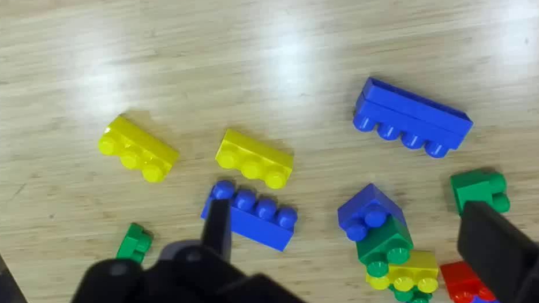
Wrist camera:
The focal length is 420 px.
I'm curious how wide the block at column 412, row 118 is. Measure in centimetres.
Just about 6.1 cm.
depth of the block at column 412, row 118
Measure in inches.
Looks like 19.6 in.
